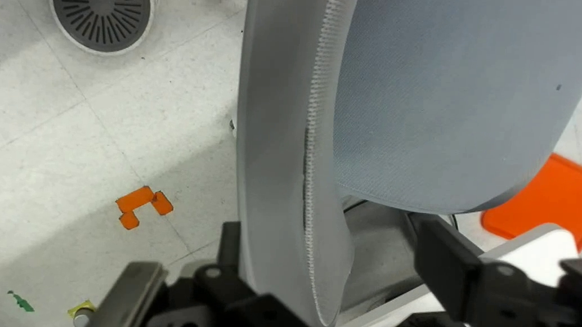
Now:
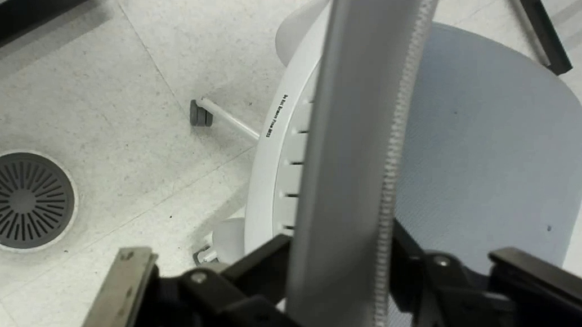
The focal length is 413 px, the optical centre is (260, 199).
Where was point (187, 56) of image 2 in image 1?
out of view
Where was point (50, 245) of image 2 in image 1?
[128, 51]
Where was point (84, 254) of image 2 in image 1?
[159, 63]
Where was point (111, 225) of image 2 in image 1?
[184, 35]
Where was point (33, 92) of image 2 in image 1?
out of view
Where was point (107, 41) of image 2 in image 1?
out of view
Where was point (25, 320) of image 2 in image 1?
[108, 120]
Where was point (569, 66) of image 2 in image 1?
out of view
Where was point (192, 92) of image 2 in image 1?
out of view
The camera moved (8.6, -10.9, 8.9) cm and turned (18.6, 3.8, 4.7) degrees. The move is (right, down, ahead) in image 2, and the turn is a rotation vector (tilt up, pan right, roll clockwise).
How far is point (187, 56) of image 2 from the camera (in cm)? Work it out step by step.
In image 1: out of view, so can't triangulate
Depth ≈ 103.9 cm
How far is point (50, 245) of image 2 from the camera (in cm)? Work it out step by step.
In image 1: (128, 51)
Lens distortion: small
Corrected for the turn = (128, 51) rotated by (-18.6, -3.8, -4.7) degrees = (99, 201)
Disparity in x = 99 - 50 = 49 px
Pixels from centre = 99 - 260 = -161 px
Depth = (focal length · move right - pixels from centre · move ahead) / disparity = (413 · 8.6 - (-161) · 8.9) / 49 = (3551.8 - (-1432.9)) / 49 = 4984.7 / 49 = 101.7 cm
